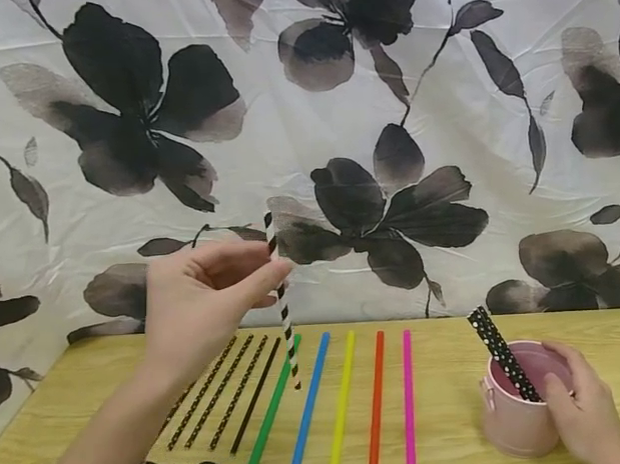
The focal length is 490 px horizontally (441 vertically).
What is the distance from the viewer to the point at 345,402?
0.61 m

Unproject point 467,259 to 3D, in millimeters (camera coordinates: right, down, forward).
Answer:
(229, 44, 681)

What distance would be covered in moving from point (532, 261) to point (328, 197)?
1.034 ft

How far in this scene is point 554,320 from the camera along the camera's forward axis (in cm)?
69.4

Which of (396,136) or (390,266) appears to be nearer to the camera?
(396,136)

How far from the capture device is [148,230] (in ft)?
2.35

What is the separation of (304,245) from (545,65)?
1.307 feet

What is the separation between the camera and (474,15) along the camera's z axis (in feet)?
1.63

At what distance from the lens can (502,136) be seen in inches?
21.58

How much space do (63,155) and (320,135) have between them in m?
0.30

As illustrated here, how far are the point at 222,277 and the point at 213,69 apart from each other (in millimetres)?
294

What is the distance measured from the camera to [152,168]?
0.66 metres

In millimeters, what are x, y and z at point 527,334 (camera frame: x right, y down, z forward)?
(324, 173, 683)

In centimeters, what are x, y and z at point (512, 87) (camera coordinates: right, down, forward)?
(23.0, -18.6, 52.8)

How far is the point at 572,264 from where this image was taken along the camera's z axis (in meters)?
0.66

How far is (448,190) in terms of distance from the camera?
2.058 ft

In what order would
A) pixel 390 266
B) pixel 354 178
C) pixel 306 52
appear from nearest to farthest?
1. pixel 306 52
2. pixel 354 178
3. pixel 390 266

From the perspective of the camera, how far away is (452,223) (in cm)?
65.3

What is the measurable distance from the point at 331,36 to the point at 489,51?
0.17 metres

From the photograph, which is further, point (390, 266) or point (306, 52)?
point (390, 266)

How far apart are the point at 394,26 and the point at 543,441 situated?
0.52m

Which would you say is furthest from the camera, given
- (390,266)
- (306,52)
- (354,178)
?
(390,266)
